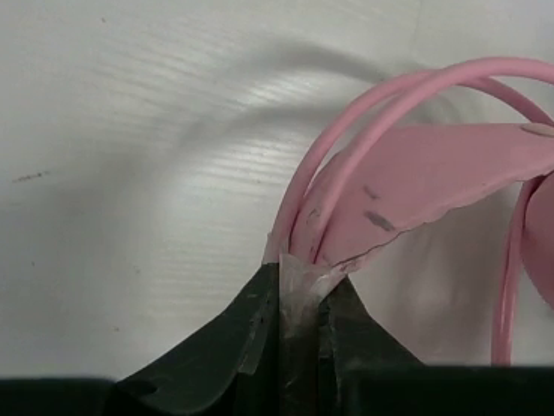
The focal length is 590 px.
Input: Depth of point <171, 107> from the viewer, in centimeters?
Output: around 20 cm
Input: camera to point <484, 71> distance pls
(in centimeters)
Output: around 16 cm
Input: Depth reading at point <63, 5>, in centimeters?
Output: around 18 cm
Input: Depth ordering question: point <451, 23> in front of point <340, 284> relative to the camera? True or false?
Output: false
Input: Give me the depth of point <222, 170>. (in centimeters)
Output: around 21 cm
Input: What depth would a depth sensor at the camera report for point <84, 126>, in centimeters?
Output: around 19 cm
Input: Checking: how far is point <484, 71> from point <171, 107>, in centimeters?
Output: around 10 cm
